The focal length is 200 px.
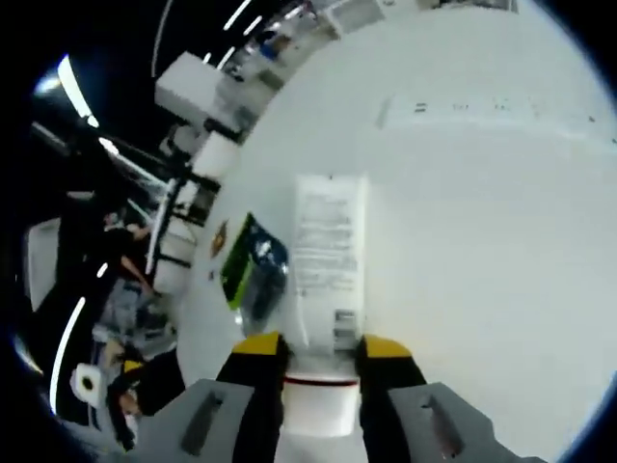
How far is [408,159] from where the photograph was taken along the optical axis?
147 mm

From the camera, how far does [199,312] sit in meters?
0.336

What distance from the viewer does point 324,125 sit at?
249 mm

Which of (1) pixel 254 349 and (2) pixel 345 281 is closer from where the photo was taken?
(1) pixel 254 349

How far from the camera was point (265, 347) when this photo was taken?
0.087 meters

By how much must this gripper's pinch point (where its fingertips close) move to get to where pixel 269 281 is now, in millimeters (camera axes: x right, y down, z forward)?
(-65, -14, 78)

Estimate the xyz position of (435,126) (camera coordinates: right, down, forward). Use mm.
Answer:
(98, -99, 137)

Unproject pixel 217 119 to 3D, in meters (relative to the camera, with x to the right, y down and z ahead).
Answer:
(-1.965, -2.312, 3.003)

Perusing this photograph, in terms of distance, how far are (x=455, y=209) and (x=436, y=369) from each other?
9.9cm

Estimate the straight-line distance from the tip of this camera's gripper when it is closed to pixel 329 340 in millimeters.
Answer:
33

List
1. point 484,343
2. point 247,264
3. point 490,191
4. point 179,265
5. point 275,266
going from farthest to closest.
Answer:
point 179,265 > point 247,264 > point 275,266 > point 490,191 > point 484,343

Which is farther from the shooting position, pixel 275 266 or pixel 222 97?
pixel 222 97

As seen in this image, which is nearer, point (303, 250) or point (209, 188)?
point (303, 250)

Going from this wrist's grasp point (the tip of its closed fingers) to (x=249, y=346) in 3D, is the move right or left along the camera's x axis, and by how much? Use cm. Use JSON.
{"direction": "left", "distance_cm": 4.7}

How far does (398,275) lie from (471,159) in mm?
101

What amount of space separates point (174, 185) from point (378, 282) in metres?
0.577

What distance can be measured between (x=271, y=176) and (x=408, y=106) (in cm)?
21.3

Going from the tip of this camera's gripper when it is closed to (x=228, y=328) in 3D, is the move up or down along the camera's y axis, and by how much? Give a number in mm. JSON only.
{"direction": "down", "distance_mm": 63}

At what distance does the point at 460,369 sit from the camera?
7.7cm

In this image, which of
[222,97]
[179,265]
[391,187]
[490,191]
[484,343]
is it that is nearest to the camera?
[484,343]

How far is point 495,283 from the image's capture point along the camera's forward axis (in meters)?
0.082

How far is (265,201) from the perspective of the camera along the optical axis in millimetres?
276

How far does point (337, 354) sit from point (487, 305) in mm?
86

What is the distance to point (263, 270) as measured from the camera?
0.218 m

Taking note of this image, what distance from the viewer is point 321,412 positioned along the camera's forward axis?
0.266 feet

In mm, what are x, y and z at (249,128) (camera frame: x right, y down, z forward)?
(-1394, -2178, 3357)

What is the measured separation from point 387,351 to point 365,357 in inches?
0.42
